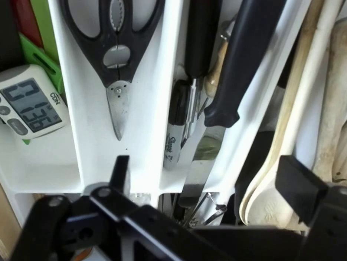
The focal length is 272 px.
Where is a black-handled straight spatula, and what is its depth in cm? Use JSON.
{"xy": [226, 104], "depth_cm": 24.2}
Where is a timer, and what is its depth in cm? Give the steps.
Position in the image: (24, 101)
Edge pixels: (0, 118), (53, 85)
Size in the image = √((53 − 0)² + (118 − 85)²) = 62 px
True size ≈ 6.2 cm
Distance = focal length × true size ÷ size in the image = 272 × 6.2 ÷ 62 = 27.2 cm
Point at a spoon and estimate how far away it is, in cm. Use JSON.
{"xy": [298, 111], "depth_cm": 25.6}
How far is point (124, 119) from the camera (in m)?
0.312
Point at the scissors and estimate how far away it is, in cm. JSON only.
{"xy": [96, 52], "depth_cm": 23.3}
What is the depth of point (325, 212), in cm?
9.4
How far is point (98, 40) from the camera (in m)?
0.226
